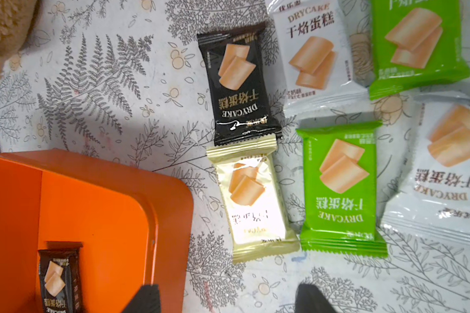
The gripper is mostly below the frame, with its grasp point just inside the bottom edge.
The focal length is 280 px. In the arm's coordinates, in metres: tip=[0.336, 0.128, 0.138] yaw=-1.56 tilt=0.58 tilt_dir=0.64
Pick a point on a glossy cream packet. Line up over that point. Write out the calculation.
Glossy cream packet: at (262, 235)
Spot straight below the gripper: (283, 219)
Offset right in the image ≈ -0.016 m
Offset up in the image ≈ -0.013 m
Image right, in the arm's axes = (cos(yaw), sin(yaw)) = (cos(-1.56), sin(-1.56)) = (0.011, -1.000)
Image up, in the arm's axes = (-sin(yaw), cos(yaw)) = (1.000, 0.011)
Move = offset right × image right + offset up × image up = -0.016 × (0.011, -1.000) + (-0.013) × (1.000, 0.011) = (-0.013, 0.016) m
Goal = tip + move = (0.336, 0.128) + (-0.013, 0.016) = (0.323, 0.144) m
Length of the move = √((-0.013)² + 0.016²) = 0.021 m
Lined up before moving (within 0.02 m)? 0.021 ≥ 0.02, so no
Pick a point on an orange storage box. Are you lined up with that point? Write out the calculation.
Orange storage box: at (54, 196)
Spot straight below the gripper: (283, 219)
Offset right in the image ≈ -0.244 m
Offset up in the image ≈ -0.004 m
Image right, in the arm's axes = (cos(yaw), sin(yaw)) = (cos(-1.56), sin(-1.56)) = (0.011, -1.000)
Image up, in the arm's axes = (-sin(yaw), cos(yaw)) = (1.000, 0.011)
Move = offset right × image right + offset up × image up = -0.244 × (0.011, -1.000) + (-0.004) × (1.000, 0.011) = (-0.007, 0.244) m
Goal = tip + move = (0.336, 0.128) + (-0.007, 0.244) = (0.329, 0.372) m
Length of the move = √((-0.007)² + 0.244²) = 0.244 m
Lined up (within 0.02 m)? 0.244 ≥ 0.02, so no
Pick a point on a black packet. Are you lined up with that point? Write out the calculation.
Black packet: at (240, 107)
Spot straight below the gripper: (283, 219)
Offset right in the image ≈ -0.031 m
Offset up in the image ≈ 0.074 m
Image right, in the arm's axes = (cos(yaw), sin(yaw)) = (cos(-1.56), sin(-1.56)) = (0.011, -1.000)
Image up, in the arm's axes = (-sin(yaw), cos(yaw)) = (1.000, 0.011)
Move = offset right × image right + offset up × image up = -0.031 × (0.011, -1.000) + 0.074 × (1.000, 0.011) = (0.074, 0.032) m
Goal = tip + move = (0.336, 0.128) + (0.074, 0.032) = (0.410, 0.160) m
Length of the move = √(0.074² + 0.032²) = 0.081 m
Lined up (within 0.02 m)? 0.081 ≥ 0.02, so no
